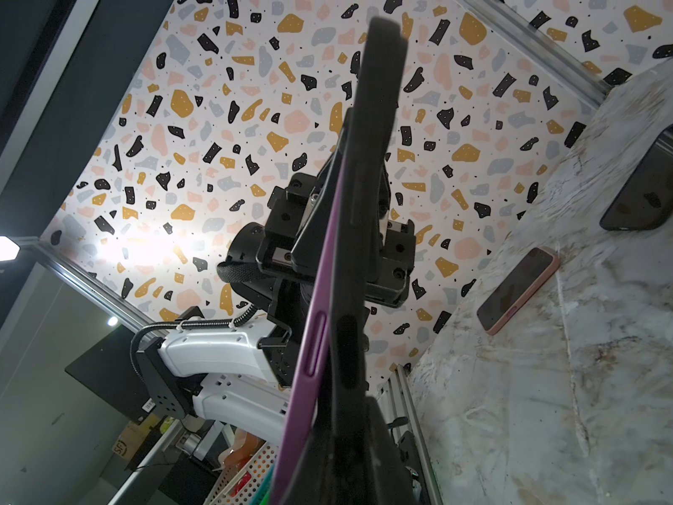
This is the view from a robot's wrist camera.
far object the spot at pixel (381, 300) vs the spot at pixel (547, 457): the spot at pixel (547, 457)
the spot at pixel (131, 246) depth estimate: 30in
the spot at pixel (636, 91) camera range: 18in
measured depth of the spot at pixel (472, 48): 25in
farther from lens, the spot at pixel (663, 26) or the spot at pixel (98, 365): the spot at pixel (98, 365)
